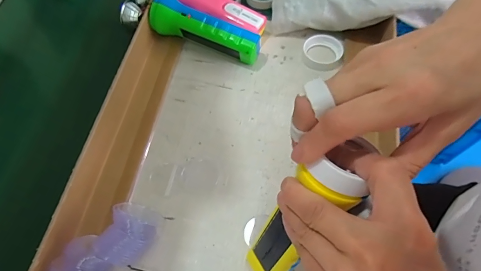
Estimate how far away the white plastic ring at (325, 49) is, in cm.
44.8
